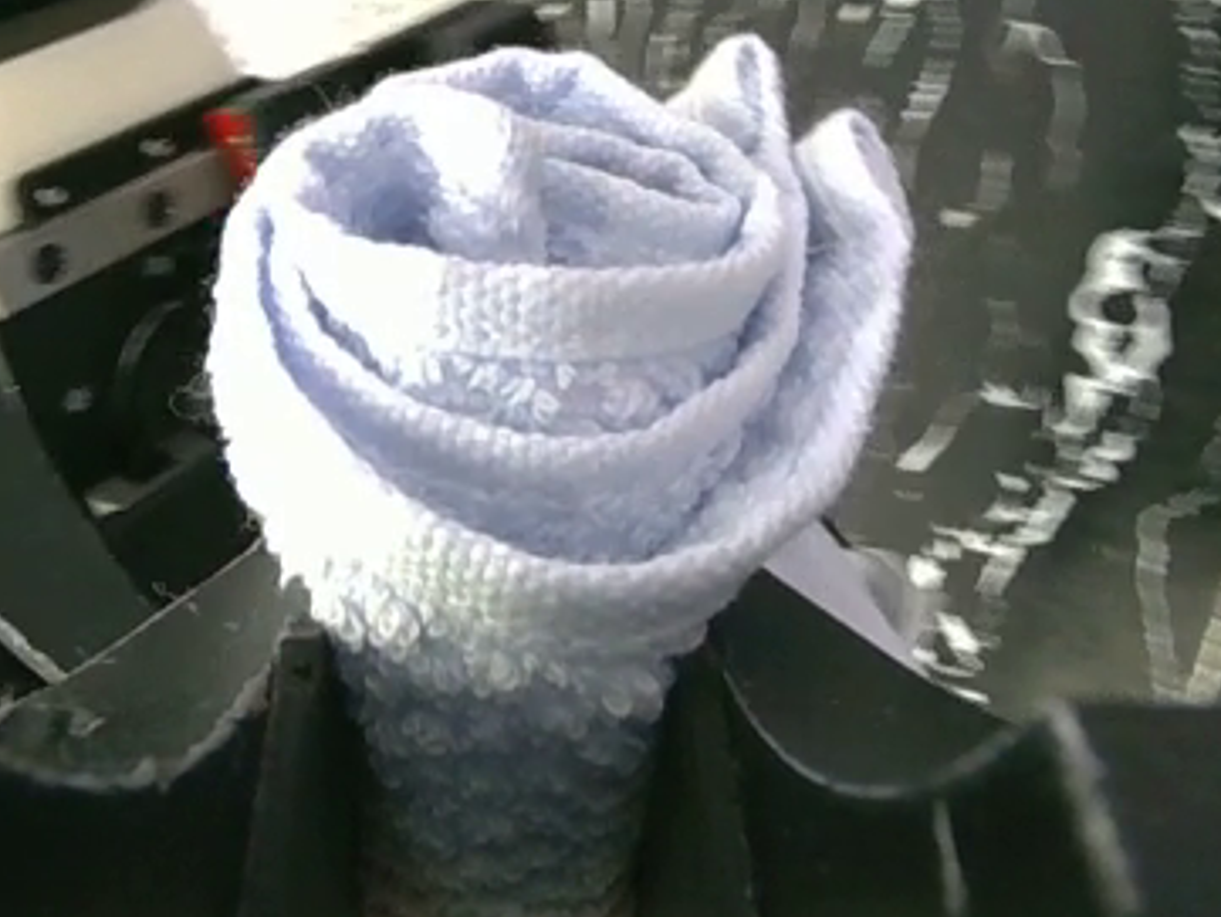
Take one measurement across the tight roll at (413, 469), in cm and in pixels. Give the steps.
Real size ≈ 3.9 cm
Edges: (215, 403), (744, 579)
Size in pixels = √((744 - 215)² + (579 - 403)²) = 558 px
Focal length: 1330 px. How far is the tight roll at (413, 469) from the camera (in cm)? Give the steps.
Distance from the camera = focal length · real size / size in pixels = 1330 · 3.9 / 558 = 9.3 cm
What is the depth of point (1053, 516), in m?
0.37
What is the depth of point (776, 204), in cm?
9.7
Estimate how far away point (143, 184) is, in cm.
20.5
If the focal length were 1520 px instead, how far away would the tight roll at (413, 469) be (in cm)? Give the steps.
Distance from the camera = focal length · real size / size in pixels = 1520 · 3.9 / 558 = 10.6 cm
